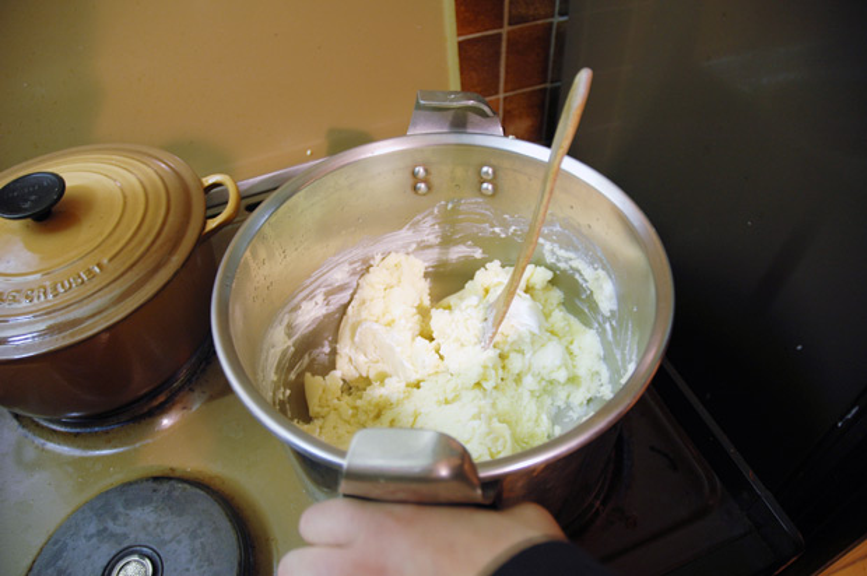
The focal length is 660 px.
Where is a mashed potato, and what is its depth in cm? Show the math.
Pixel: (455, 362)
Edge pixels: (306, 373), (603, 362)
Apparent size = √((603 − 306)² + (373 − 362)²) = 297 px
Actual size ≈ 19.6 cm
Depth = focal length × actual size / apparent size = 660 × 19.6 / 297 = 43.6 cm
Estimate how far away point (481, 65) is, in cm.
52.8
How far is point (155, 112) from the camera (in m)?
0.473
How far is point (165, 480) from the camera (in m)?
0.402
